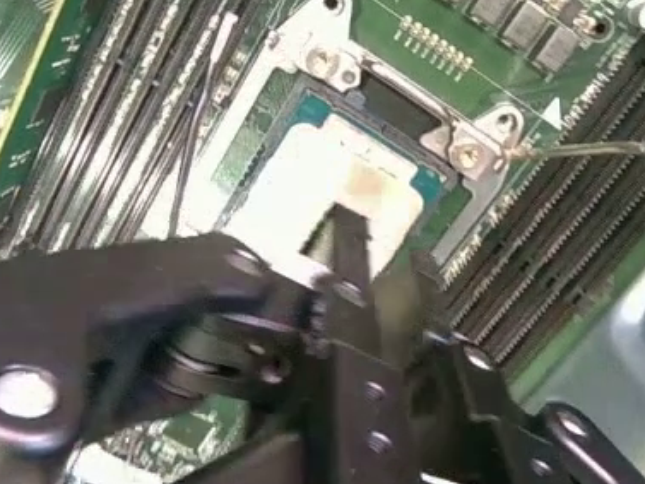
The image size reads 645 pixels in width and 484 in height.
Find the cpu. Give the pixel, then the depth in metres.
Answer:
[301, 175], 0.188 metres

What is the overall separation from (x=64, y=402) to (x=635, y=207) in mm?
177

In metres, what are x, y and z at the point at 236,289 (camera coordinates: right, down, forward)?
(-0.014, 0.008, 0.107)

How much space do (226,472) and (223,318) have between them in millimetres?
34

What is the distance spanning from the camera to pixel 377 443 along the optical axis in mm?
84

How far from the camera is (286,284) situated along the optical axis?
0.391 ft

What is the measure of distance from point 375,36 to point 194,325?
0.107 meters

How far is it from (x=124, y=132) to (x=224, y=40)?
0.038 m

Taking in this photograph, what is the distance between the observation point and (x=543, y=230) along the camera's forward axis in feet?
0.656

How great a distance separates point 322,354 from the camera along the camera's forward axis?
0.101 meters

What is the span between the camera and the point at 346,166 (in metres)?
0.187

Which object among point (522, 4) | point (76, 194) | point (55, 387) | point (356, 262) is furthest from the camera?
point (76, 194)

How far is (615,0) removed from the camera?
0.588ft

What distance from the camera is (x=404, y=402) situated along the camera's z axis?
0.096 metres

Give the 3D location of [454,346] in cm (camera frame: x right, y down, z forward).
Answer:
(2.6, 2.1, 13.5)

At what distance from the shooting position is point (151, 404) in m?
0.107

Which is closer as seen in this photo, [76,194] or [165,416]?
[165,416]

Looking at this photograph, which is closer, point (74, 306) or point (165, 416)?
point (74, 306)
